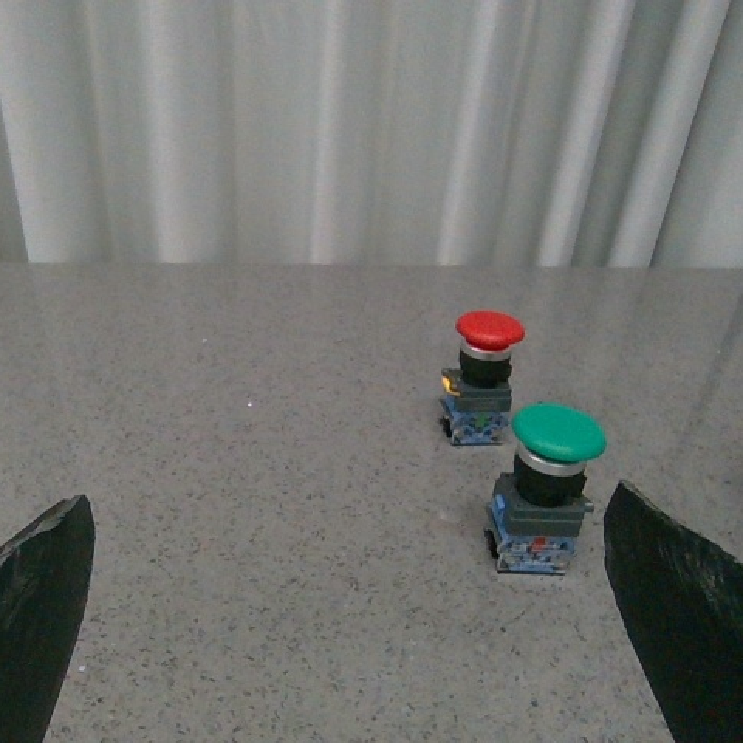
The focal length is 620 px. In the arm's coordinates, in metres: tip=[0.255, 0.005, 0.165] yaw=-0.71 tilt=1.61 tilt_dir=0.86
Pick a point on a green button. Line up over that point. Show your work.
Green button: at (558, 437)
Going straight down, the gripper lands: below the image
Offset right in the image ≈ 0.103 m
Offset up in the image ≈ 0.128 m
Image right, in the arm's axes = (cos(yaw), sin(yaw)) = (cos(-0.71), sin(-0.71)) = (0.758, -0.652)
Image up, in the arm's axes = (-sin(yaw), cos(yaw)) = (0.652, 0.758)
Move = offset right × image right + offset up × image up = 0.103 × (0.758, -0.652) + 0.128 × (0.652, 0.758) = (0.162, 0.030) m
Target = tip + move = (0.255, 0.005) + (0.162, 0.030) = (0.417, 0.035) m
Distance to move = √(0.162² + 0.030²) = 0.165 m
Lined up before the move (within 0.02 m)? 0.165 ≥ 0.02, so no
